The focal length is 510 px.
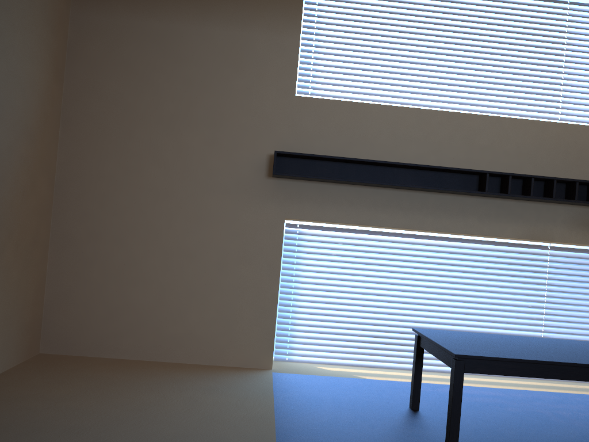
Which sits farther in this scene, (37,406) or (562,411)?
(562,411)

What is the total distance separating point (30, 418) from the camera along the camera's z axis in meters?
3.07

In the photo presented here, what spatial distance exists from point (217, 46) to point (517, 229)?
3294 mm

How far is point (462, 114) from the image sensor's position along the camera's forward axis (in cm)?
481

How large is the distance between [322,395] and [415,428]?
0.82m

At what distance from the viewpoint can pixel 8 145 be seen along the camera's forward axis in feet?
12.2

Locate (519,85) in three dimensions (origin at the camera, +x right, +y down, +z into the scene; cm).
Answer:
(229, -152, 520)

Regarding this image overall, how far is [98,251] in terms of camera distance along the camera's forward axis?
4607mm

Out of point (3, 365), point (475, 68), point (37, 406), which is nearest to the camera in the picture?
point (37, 406)

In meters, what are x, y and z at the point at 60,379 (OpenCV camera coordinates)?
(-1.77, 1.10, 3.87)

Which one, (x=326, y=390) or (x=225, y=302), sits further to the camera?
(x=225, y=302)

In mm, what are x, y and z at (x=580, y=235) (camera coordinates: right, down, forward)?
(2728, 6, 4870)

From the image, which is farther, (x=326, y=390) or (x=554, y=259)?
(x=554, y=259)

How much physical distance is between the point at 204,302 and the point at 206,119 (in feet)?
5.47

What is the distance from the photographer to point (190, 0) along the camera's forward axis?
15.3 feet

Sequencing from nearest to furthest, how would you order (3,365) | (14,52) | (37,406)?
(37,406)
(14,52)
(3,365)

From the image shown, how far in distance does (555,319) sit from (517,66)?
2617 mm

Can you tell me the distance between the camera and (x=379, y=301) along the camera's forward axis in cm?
510

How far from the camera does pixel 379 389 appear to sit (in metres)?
4.34

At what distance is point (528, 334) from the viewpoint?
5198mm

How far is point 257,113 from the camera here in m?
4.70

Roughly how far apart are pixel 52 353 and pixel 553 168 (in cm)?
494

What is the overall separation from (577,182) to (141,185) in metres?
3.98
